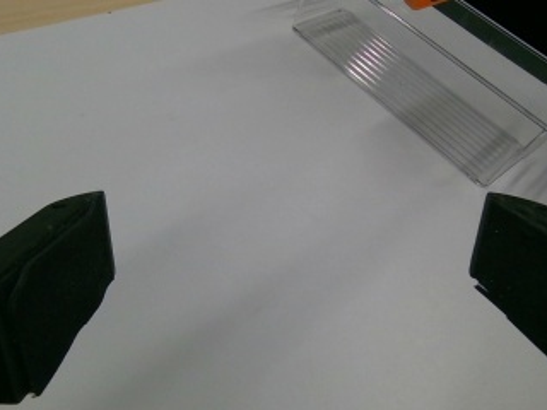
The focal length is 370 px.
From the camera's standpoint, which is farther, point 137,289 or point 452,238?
point 452,238

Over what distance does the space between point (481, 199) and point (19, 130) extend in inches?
14.20

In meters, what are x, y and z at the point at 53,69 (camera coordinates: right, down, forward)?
(-0.172, -0.106, 0.286)

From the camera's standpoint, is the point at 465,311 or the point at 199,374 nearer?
the point at 199,374

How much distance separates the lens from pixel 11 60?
11.04 inches

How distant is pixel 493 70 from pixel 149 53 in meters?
0.32

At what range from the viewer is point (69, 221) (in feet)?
0.25

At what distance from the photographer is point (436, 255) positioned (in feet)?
0.90

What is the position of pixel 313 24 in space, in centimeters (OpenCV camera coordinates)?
(4.4, -19.7, 40.4)

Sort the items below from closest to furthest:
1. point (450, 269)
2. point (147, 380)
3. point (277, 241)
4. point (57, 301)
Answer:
point (57, 301) < point (147, 380) < point (277, 241) < point (450, 269)

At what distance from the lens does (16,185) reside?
227 millimetres

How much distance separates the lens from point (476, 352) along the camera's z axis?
0.24 meters

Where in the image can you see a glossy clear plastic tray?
(455, 94)

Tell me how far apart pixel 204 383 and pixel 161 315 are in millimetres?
43

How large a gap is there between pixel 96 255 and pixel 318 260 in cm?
18.2

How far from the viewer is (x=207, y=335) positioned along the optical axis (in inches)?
8.11

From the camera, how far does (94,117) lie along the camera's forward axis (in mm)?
270

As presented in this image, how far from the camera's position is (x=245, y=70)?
33.8 centimetres
